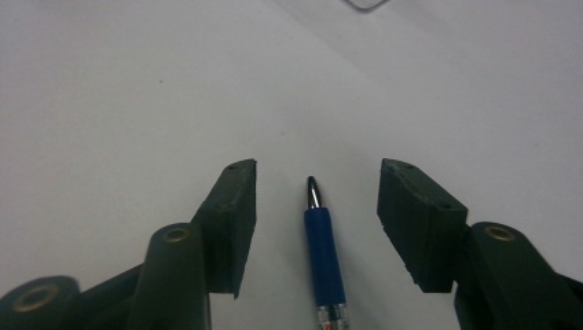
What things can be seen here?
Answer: A blue pen, two dark gripper jaws, a white surface, and part of a grey object at the top edge.
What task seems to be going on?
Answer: A gripper seems to be lined up to pick up a pen.
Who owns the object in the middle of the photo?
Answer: I can't tell who owns it from the photo.
Give the depth of pixel 498,57 relative to the camera. Report lengths in mm.
Answer: 172
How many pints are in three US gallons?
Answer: There are 24 US pints in three US gallons.
